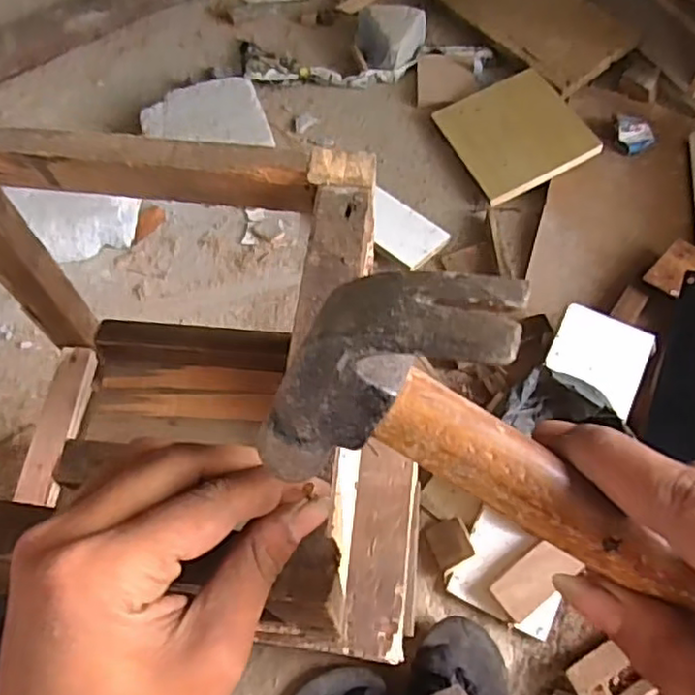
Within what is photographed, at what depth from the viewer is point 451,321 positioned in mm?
140

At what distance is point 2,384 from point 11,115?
552 millimetres

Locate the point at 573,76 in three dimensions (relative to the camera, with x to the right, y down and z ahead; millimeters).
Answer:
(397, -476, 1126)

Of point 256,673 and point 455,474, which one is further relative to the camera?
point 256,673

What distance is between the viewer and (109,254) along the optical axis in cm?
101.4

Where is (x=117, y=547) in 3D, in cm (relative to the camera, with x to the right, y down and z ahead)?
(-6.6, 5.7, 18.8)

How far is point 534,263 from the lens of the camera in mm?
965

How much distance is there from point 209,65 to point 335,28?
254mm

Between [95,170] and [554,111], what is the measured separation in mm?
920

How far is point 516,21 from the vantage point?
121.5 cm

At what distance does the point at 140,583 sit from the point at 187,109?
1003 mm

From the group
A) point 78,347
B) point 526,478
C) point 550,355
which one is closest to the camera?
point 526,478

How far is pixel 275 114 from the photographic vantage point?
114.7 cm

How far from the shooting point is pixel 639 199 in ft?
3.344

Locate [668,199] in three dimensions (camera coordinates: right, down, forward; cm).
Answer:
(51.7, -23.9, 103.0)

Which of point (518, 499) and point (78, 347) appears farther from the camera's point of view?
point (78, 347)

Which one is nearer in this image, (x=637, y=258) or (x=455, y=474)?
(x=455, y=474)

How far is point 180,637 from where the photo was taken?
19.8 centimetres

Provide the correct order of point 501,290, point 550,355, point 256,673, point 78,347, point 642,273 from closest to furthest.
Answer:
point 501,290, point 78,347, point 256,673, point 550,355, point 642,273

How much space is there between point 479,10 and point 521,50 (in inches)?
6.10

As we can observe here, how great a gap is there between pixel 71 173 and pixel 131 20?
1.121 metres

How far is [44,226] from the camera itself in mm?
951

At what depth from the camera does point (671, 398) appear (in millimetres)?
798
